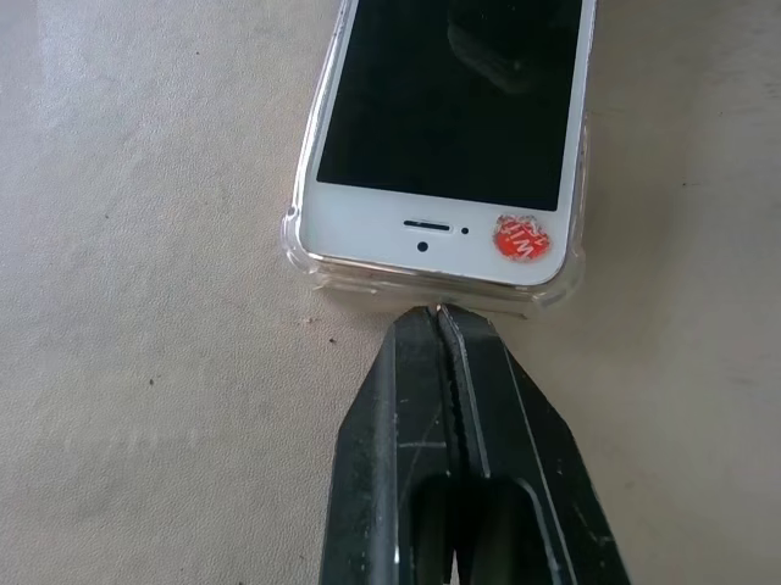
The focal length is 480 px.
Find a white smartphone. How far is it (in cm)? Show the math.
Pixel: (437, 170)
Edges: (314, 116), (580, 146)
Span in pixels = sqrt((580 - 314)^2 + (146 - 116)^2) = 268 px
Actual span: about 5.9 cm
Distance from the camera = focal length * actual span / span in pixels = 480 * 5.9 / 268 = 10.6 cm
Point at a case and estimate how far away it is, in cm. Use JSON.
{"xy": [399, 287], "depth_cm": 10.8}
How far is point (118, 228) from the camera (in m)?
0.124
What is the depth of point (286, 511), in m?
0.098
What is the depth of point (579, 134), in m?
0.102
